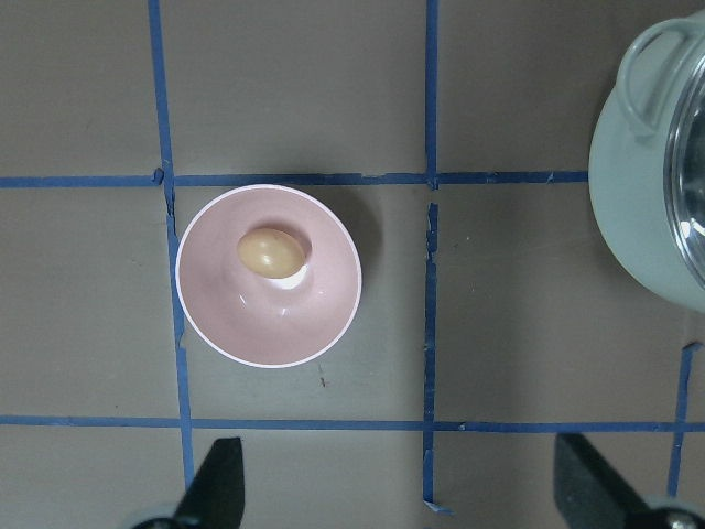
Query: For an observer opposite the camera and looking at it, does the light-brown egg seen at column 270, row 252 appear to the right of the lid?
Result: yes
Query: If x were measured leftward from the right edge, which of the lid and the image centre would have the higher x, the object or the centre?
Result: the centre
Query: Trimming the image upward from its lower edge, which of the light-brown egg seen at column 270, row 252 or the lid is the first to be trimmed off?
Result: the light-brown egg
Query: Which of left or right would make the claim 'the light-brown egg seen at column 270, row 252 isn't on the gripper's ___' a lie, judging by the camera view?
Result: left
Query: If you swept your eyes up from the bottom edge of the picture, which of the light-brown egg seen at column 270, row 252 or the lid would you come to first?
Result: the light-brown egg
